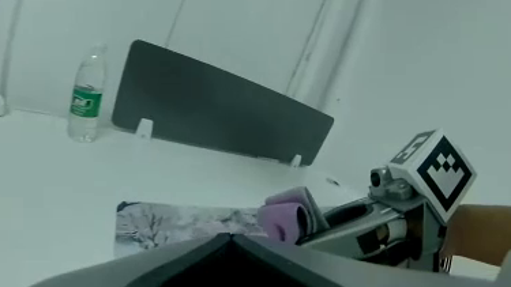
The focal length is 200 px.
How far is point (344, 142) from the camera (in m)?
0.919
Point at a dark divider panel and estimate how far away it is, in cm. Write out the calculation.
Position in the image: (226, 106)
Endpoints: (211, 148), (234, 74)
Apparent size = √((234 - 211)² + (148 - 74)²) = 77 px
Actual size ≈ 24.2 cm
Depth = focal length · actual size / apparent size = 200 · 24.2 / 77 = 62.9 cm
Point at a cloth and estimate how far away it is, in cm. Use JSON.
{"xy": [284, 214], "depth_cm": 18.3}
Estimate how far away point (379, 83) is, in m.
0.801
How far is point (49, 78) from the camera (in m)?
0.486
